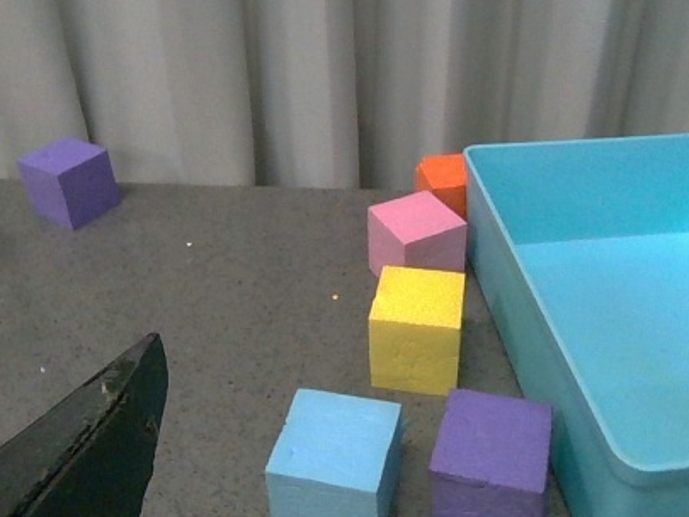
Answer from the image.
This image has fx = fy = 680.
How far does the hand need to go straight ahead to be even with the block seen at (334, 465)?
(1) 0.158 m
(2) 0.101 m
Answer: (1) 0.158 m
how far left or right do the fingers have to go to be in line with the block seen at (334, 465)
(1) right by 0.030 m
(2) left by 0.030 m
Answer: (2) left by 0.030 m
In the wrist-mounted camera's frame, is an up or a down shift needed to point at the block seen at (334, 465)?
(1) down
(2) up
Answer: (1) down
